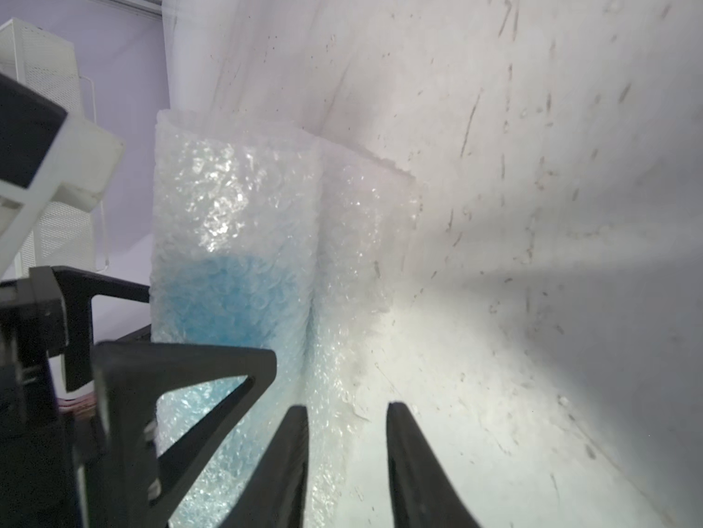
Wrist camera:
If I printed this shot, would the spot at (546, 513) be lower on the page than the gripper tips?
Yes.

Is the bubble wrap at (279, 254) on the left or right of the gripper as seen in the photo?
Going by the photo, left.

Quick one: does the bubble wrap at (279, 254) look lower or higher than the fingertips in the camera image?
The bubble wrap at (279, 254) is higher in the camera image.

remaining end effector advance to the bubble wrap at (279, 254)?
Looks like 6.5 centimetres.

